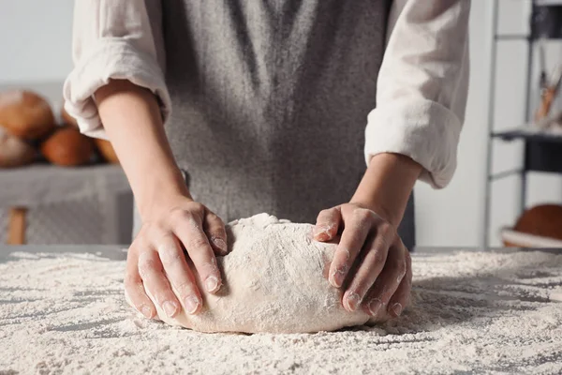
The physical width of the round bread roll located at (67, 147) comes out to 0.12 m.
From the image, the width of the shirt cuff located at (101, 75) is estimated at 0.12 m.
The round bread roll located at (67, 147) sits 2.34 m from the camera.
